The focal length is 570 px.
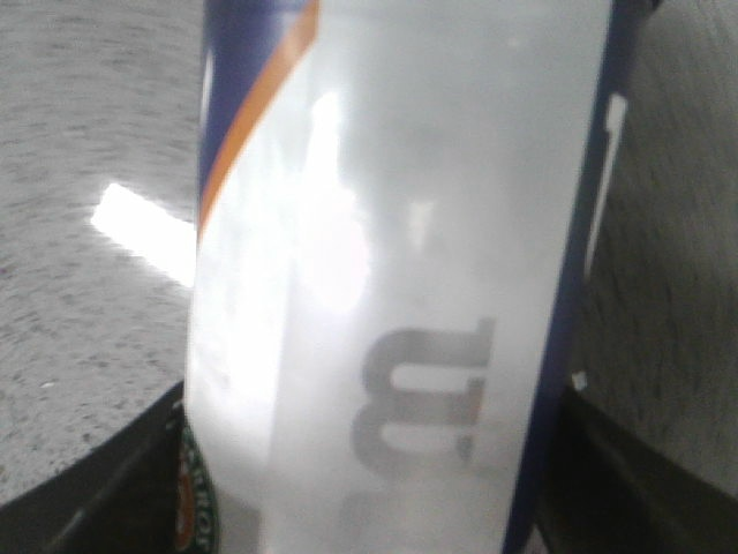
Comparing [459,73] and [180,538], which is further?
[180,538]

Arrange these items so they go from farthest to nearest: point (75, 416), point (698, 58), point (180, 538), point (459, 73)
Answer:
1. point (75, 416)
2. point (698, 58)
3. point (180, 538)
4. point (459, 73)

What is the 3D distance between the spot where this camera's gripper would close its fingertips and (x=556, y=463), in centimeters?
3.5

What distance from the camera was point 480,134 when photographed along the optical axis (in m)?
0.072

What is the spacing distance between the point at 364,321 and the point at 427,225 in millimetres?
15

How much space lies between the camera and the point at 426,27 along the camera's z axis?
0.225 ft

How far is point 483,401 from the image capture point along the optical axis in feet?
0.261

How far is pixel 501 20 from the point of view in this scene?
0.069 meters

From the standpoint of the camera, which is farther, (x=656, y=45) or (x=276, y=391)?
(x=656, y=45)

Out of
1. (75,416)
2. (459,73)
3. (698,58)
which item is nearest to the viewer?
(459,73)

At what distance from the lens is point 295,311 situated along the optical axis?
77 millimetres

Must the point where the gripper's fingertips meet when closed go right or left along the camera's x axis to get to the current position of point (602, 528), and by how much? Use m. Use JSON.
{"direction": "right", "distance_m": 0.032}

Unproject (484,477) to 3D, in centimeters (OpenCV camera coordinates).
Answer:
(1.7, 3.1, 8.2)

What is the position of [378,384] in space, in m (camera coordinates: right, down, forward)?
(0.002, 0.016, 0.077)

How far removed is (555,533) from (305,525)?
1.92 inches

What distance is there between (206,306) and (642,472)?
0.211ft

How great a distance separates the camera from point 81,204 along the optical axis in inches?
7.74

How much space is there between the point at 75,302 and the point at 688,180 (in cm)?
20.8

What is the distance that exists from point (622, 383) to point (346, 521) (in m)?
0.137

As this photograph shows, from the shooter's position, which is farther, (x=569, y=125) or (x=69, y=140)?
(x=69, y=140)

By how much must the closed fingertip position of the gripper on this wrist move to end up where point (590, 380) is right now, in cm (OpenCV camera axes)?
(7.1, 0.6, 7.2)

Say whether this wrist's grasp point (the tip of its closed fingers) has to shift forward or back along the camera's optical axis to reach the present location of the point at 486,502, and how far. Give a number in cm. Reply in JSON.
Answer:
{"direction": "back", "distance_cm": 3.3}

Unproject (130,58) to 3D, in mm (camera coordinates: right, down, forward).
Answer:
(-77, -67, 187)

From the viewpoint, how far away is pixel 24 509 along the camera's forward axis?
0.072 metres

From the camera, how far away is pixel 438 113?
7.1cm

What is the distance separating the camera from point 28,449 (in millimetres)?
207
